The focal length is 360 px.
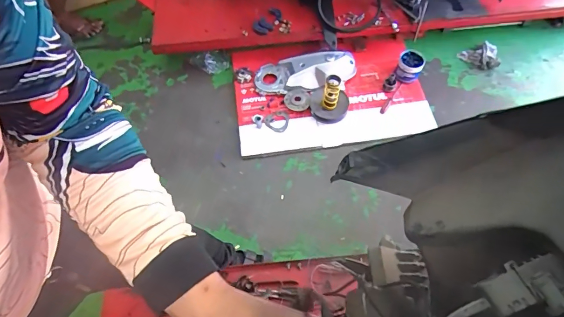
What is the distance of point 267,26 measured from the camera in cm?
155.0

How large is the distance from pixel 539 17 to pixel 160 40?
1744mm

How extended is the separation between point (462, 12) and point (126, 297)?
1683mm

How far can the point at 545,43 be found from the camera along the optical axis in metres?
1.70

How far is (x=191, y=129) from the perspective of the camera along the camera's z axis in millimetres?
1556

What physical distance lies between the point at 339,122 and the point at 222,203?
0.60 meters

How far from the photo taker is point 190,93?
5.303ft

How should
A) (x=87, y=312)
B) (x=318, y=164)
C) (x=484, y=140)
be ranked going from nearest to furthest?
(x=484, y=140), (x=87, y=312), (x=318, y=164)

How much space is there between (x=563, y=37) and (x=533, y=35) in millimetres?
128

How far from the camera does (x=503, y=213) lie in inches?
11.09

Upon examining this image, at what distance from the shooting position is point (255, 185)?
1.41m

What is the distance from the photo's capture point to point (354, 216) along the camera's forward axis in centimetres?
133.7

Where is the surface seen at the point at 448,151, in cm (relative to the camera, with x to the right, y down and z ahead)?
(14.3, -0.6, 31.2)

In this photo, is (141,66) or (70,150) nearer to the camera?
(70,150)

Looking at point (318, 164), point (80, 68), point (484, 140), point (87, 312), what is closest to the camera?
point (484, 140)

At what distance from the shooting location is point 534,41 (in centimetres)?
169.8

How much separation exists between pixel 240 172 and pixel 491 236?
118.1 cm

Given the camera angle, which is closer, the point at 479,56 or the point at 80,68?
the point at 80,68

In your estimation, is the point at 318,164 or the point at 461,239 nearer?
the point at 461,239

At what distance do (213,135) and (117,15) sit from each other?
764mm

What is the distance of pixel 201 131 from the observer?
1.55 metres

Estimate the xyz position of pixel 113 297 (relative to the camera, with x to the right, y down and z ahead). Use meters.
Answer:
(-0.481, 0.395, 1.040)

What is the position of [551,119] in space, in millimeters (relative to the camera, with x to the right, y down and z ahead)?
(195, -28, 264)
